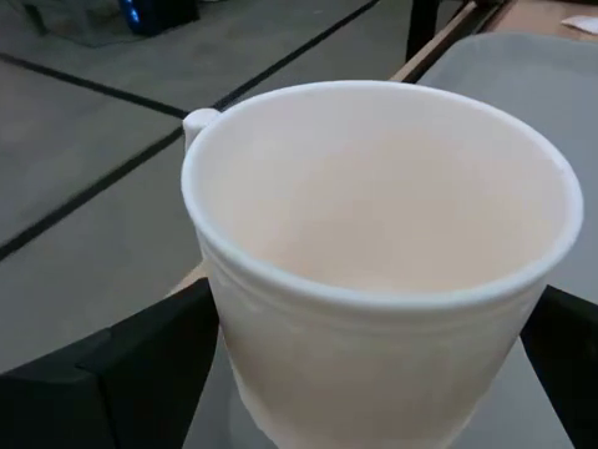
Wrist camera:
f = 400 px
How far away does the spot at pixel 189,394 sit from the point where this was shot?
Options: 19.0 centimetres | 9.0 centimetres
9.0 centimetres
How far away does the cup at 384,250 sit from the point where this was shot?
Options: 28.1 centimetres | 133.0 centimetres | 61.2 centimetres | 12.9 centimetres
12.9 centimetres
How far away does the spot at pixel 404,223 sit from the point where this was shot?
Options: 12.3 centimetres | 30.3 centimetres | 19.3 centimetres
12.3 centimetres
